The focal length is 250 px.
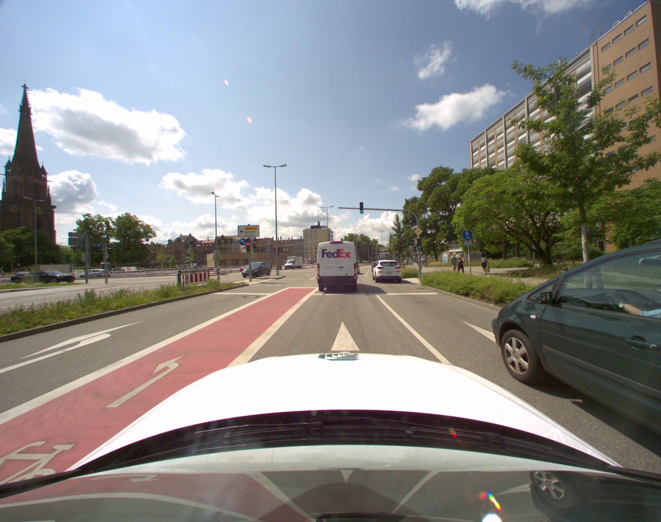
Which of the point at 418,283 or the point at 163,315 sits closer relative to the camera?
the point at 163,315

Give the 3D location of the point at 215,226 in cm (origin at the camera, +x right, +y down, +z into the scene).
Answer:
(-1869, -509, 3870)

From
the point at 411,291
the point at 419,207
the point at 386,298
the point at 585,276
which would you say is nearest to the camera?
the point at 585,276

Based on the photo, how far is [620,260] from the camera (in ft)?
6.91

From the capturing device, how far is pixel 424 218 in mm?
48310

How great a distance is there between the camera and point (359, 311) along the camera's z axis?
7630 millimetres

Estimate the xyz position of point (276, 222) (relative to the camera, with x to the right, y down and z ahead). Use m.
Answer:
(-6.63, -4.10, 27.87)

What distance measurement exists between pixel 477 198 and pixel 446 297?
38.1 feet

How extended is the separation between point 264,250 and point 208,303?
60889mm

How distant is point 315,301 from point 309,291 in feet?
10.3

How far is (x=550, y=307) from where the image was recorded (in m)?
2.61

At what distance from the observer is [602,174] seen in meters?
5.40

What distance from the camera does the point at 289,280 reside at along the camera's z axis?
20.5 meters

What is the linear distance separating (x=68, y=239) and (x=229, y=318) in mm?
29701

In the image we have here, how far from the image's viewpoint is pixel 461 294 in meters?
10.1

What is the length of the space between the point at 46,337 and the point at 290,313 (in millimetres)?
5130

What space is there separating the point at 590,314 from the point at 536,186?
552 centimetres

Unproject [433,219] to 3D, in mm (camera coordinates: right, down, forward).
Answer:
(18979, -7653, 47564)

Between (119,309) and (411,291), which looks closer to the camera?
(119,309)

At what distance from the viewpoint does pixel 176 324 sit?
611 centimetres

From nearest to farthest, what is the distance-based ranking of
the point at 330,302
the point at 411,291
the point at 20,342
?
the point at 20,342 → the point at 330,302 → the point at 411,291

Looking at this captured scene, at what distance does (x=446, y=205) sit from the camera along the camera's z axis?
45.7 m
